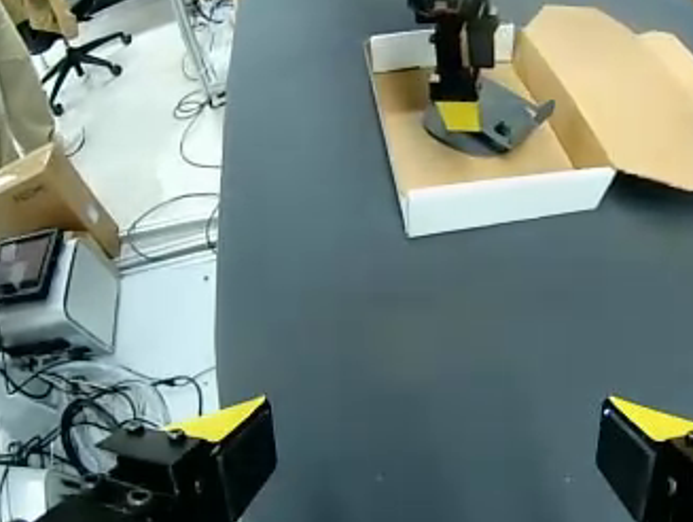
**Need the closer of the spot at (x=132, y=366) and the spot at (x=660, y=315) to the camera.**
The spot at (x=660, y=315)

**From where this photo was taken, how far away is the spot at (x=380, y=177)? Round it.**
About 0.32 m

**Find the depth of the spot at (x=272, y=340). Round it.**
About 0.26 m

